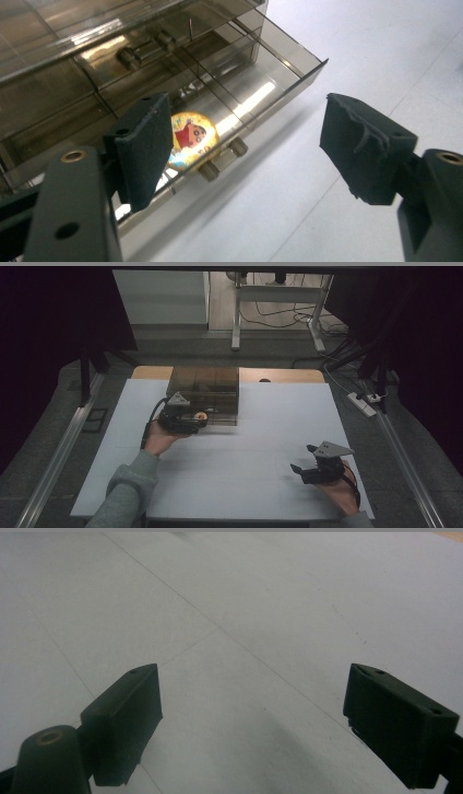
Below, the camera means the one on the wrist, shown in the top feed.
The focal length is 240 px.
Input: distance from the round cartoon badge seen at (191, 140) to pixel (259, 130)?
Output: About 7.1 cm.
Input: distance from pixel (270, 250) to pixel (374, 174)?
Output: About 11.6 cm.
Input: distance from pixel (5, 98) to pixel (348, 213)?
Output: About 22.4 cm.
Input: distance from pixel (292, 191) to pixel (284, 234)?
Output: About 3.3 cm.
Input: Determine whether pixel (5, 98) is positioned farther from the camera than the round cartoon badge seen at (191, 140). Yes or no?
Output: No.
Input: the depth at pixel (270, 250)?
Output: About 16.8 cm.
